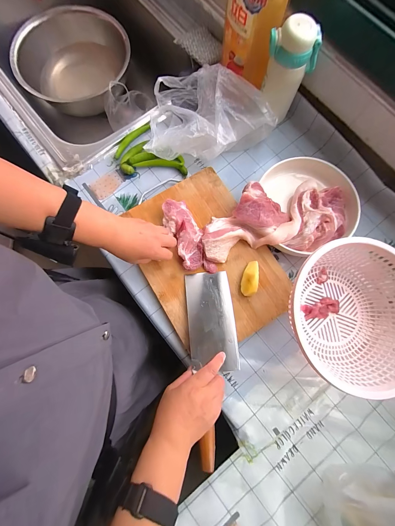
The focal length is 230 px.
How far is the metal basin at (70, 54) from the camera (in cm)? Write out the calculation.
Edge pixels: (9, 60), (130, 60)
Real size ≈ 37.4 cm
Apparent size = 130 − 9 = 121 px
Distance = focal length × real size ÷ apparent size = 230 × 37.4 ÷ 121 = 71.1 cm
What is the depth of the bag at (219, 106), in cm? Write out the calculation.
Edge pixels: (150, 120), (276, 120)
Real size ≈ 26.5 cm
Apparent size = 276 − 150 = 126 px
Distance = focal length × real size ÷ apparent size = 230 × 26.5 ÷ 126 = 48.4 cm
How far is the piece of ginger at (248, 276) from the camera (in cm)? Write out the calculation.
Edge pixels: (250, 261), (248, 297)
Real size ≈ 6.7 cm
Apparent size = √((250 − 248)² + (297 − 261)²) = 36 px
Distance = focal length × real size ÷ apparent size = 230 × 6.7 ÷ 36 = 42.8 cm
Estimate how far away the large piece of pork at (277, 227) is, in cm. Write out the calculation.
Edge pixels: (203, 231), (345, 213)
Real size ≈ 27.8 cm
Apparent size = √((345 − 203)² + (231 − 213)²) = 143 px
Distance = focal length × real size ÷ apparent size = 230 × 27.8 ÷ 143 = 44.7 cm
